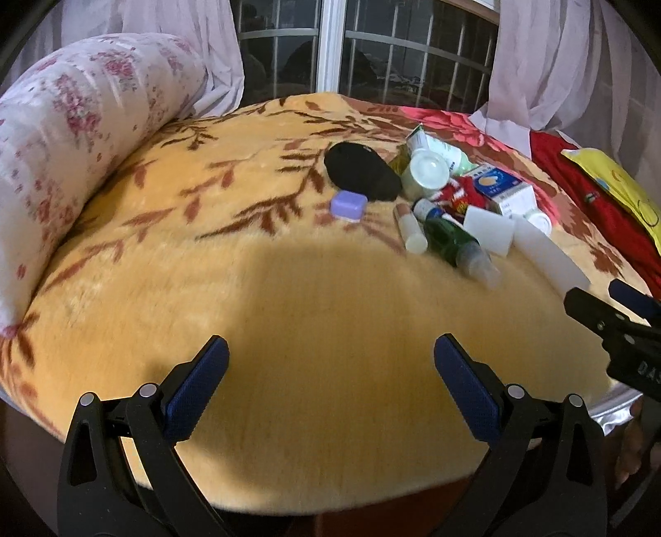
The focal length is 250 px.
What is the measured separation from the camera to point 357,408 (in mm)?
102

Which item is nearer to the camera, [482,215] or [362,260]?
[362,260]

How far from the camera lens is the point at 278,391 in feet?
0.348

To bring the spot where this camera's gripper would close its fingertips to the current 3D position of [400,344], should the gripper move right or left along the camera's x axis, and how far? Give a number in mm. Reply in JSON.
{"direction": "right", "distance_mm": 35}

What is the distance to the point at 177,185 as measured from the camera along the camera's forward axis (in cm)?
24.8

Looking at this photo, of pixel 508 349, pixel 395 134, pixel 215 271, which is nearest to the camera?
pixel 508 349

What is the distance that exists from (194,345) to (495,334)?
0.549 feet

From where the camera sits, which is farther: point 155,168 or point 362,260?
point 155,168

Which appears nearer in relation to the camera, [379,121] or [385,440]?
[385,440]

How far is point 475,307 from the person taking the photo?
137 millimetres

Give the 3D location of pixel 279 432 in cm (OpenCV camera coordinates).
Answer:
(-2.3, 7.3, 9.5)

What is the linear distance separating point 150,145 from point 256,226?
321 mm

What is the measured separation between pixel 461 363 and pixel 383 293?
0.072 meters

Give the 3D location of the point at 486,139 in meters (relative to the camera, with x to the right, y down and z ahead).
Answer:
(0.388, -0.327, 0.492)

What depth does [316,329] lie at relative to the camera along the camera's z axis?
12.9 centimetres

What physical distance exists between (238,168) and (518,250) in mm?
327

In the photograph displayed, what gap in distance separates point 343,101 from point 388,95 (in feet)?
0.803

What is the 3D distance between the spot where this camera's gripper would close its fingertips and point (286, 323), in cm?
2.5

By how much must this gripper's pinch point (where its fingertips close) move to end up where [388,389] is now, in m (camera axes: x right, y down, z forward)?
(0.026, 0.022, -0.023)

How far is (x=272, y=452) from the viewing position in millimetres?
90

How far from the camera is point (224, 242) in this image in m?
0.177

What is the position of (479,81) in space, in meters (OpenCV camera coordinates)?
(0.492, -0.623, 0.565)

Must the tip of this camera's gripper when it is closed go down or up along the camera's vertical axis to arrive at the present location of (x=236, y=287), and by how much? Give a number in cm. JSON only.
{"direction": "up", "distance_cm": 2.3}

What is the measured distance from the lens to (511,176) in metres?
0.235

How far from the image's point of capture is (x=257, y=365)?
11.3 cm

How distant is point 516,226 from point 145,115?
52.4 cm

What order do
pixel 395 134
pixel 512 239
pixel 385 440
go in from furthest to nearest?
pixel 395 134 → pixel 512 239 → pixel 385 440
